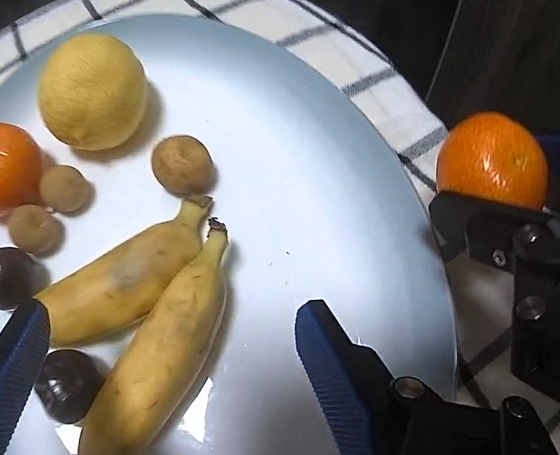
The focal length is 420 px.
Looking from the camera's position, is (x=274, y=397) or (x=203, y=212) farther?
(x=203, y=212)

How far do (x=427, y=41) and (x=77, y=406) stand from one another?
49.2cm

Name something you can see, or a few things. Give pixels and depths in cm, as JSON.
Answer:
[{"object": "plate", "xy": [310, 213], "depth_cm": 18.7}, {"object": "lemon", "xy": [92, 90], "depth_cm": 15.9}]

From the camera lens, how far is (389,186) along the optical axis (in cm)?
17.6

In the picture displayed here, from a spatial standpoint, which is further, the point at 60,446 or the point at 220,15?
the point at 220,15

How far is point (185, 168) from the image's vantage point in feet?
0.567

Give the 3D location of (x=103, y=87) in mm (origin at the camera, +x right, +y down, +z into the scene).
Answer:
(-75, -61, 161)

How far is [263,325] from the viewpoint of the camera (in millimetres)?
167

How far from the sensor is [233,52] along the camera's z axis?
210 millimetres

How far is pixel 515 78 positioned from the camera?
379 mm

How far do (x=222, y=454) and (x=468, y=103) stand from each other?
0.465m

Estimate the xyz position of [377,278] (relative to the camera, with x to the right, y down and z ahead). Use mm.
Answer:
(41, 21, 170)

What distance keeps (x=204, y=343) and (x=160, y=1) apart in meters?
0.246

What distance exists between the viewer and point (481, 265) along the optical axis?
0.186m

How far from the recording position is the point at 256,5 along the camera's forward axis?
260mm

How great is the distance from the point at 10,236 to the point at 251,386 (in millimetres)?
125

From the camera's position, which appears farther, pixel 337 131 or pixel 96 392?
pixel 337 131

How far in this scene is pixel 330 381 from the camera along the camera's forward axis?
0.093 m
